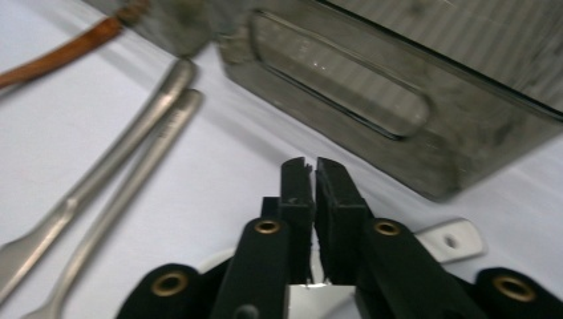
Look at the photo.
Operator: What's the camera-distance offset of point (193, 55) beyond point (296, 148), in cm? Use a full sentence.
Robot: The depth of point (193, 55) exceeds that of point (296, 148) by 3.0 cm.
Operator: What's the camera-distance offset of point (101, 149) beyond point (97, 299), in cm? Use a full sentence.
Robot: The depth of point (101, 149) exceeds that of point (97, 299) by 3.5 cm.
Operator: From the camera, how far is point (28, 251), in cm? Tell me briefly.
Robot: The camera is separated from point (28, 251) by 13.9 cm.
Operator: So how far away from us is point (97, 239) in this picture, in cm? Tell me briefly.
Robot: Along the camera's viewing axis, point (97, 239) is 14.0 cm out.
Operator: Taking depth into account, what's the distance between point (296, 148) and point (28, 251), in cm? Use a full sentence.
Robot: Taking depth into account, point (296, 148) and point (28, 251) are 14.3 cm apart.
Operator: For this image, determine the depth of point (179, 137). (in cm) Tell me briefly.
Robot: The photo places point (179, 137) at a depth of 16.7 cm.
